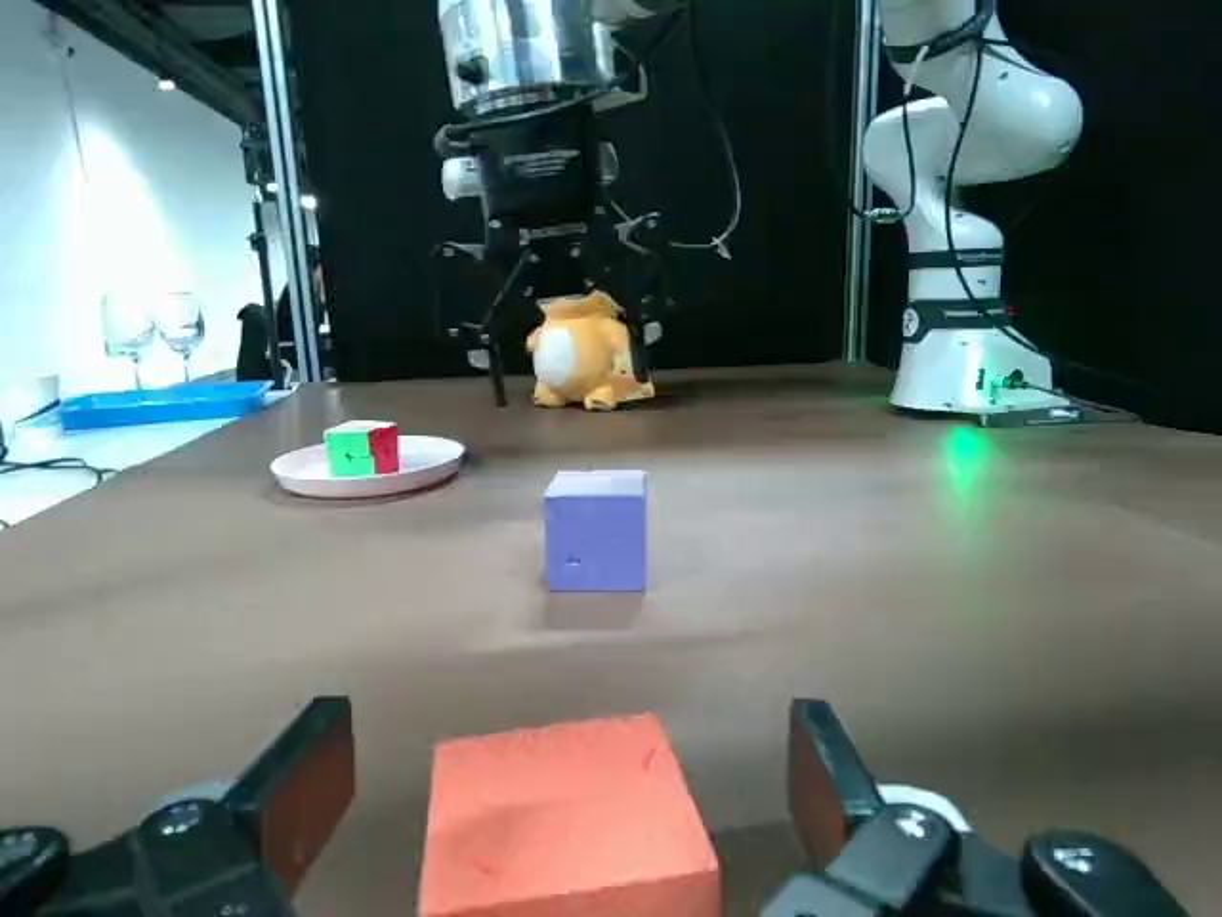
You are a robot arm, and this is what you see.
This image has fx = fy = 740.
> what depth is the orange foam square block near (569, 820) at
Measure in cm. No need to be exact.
17cm, roughly.
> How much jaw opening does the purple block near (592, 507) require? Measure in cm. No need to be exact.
6cm, roughly.
